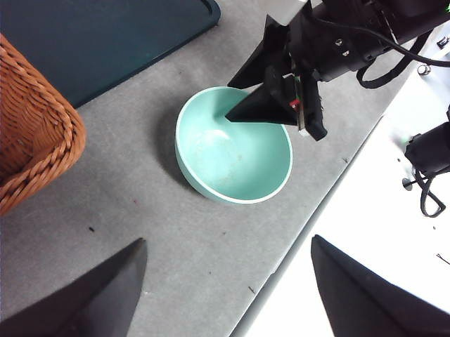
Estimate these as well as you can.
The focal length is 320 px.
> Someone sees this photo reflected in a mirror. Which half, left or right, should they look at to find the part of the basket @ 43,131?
right
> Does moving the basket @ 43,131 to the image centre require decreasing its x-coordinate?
no
